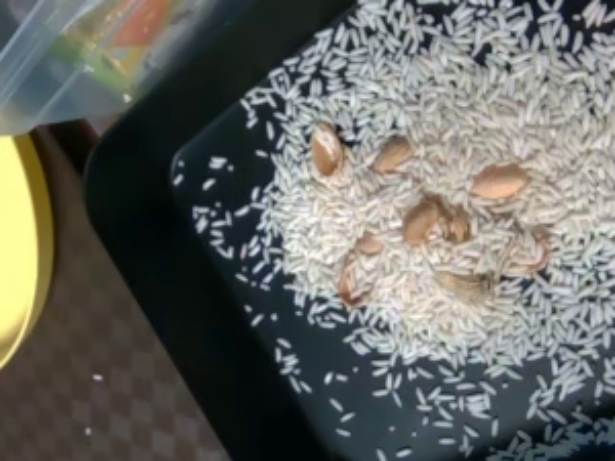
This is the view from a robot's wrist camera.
Check which of the surface at 316,380 and the surface at 575,220 is farther from the camera. Tell me briefly. The surface at 316,380, by depth.
Checking: how far is the surface at 595,330 from my camera right now in centimetres? Tell me briefly. 21.2 centimetres or so.
What's the depth of the surface at 575,203 in this frame in centimetres? Tell me briefly. 20.6 centimetres.
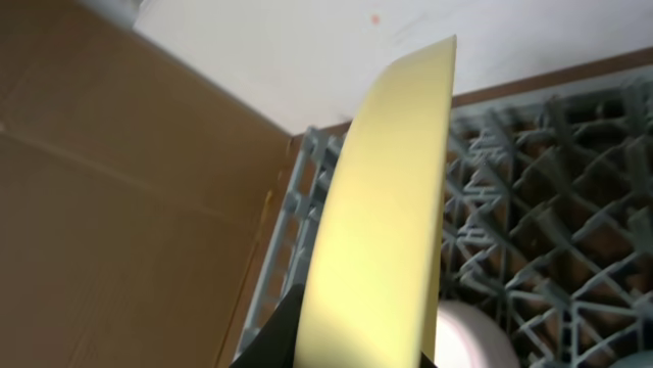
Check which of the surface at 182,123 and the surface at 310,318 is farther from the camera. Tell me briefly. The surface at 182,123, by depth.
Checking: how far is the surface at 570,238 from my camera right now in centimetres? Tell me briefly. 29.5 centimetres or so.
What's the depth of the surface at 610,255 in this frame in centimetres? Tell me briefly. 27.5 centimetres.
